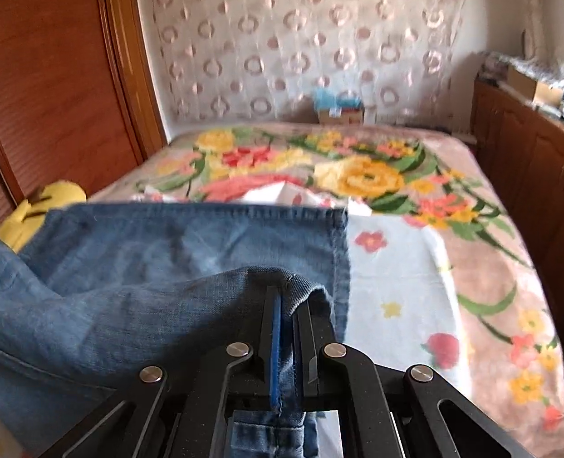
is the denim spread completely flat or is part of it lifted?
Part of it is lifted and bunched up at the gripper.
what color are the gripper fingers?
The gripper fingers are black.
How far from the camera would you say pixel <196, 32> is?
1.61m
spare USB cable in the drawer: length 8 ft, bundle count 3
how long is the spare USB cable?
8 ft
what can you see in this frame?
A denim garment, a bed with a floral cover, a patterned curtain, wooden furniture, a yellow object at the left, some boxes and the black gripper.
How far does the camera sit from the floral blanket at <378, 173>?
0.80m
